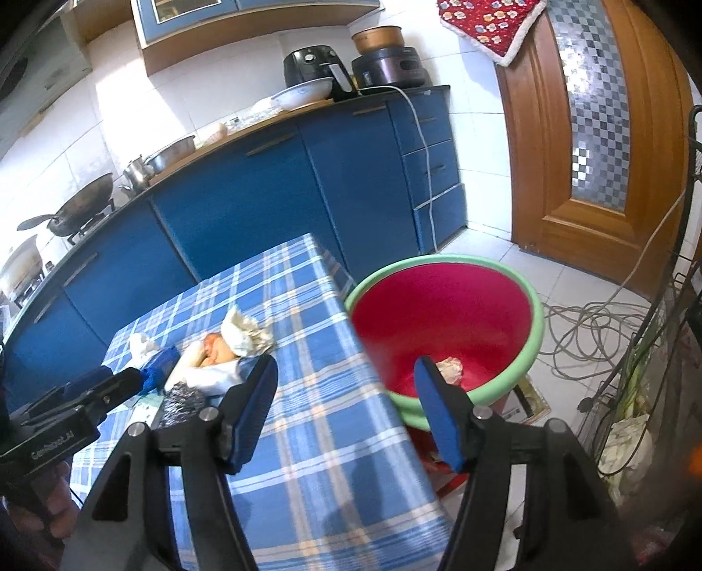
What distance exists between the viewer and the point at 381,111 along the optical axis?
812 mm

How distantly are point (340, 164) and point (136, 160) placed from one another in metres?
0.812

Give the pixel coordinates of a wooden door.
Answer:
(592, 131)

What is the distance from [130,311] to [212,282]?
372mm

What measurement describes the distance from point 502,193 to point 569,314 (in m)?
0.642

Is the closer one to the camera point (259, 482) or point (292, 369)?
point (259, 482)

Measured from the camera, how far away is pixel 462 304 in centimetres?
40.3

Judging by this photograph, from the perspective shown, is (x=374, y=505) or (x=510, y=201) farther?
(x=510, y=201)

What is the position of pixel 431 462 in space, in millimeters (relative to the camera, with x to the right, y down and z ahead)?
(139, 283, 365)

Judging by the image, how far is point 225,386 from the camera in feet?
0.813

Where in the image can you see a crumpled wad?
[447, 366]

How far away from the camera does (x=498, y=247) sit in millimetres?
1167

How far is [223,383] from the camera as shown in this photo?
24.7cm

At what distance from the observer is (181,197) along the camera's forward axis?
22.81 inches

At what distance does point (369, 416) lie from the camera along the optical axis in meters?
0.201

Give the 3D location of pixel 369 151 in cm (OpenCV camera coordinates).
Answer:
(7.6, -48.8, 85.5)

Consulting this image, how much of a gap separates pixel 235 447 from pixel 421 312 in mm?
400

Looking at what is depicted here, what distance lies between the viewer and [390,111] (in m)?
0.832

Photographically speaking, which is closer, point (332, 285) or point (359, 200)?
point (332, 285)
